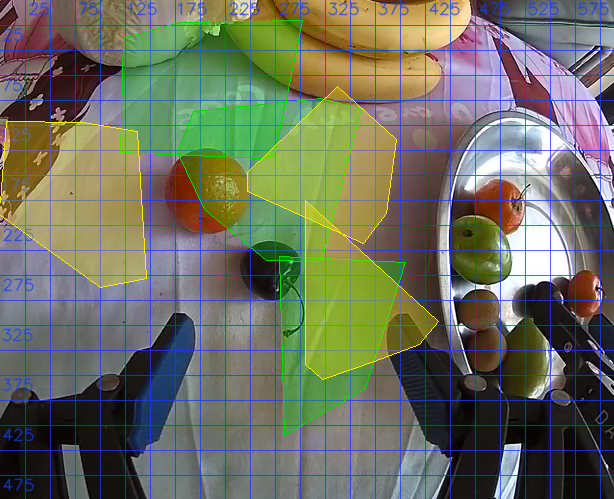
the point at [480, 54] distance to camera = 24.4 cm
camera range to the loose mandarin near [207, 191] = 12.7 cm
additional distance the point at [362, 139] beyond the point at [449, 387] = 11.1 cm
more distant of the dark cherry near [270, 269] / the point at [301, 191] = The point at [301, 191]
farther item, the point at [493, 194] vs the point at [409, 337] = The point at [493, 194]
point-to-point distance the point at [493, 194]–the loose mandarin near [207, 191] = 16.1 cm
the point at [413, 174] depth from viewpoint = 18.5 cm
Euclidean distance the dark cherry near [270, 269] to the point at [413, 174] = 10.7 cm
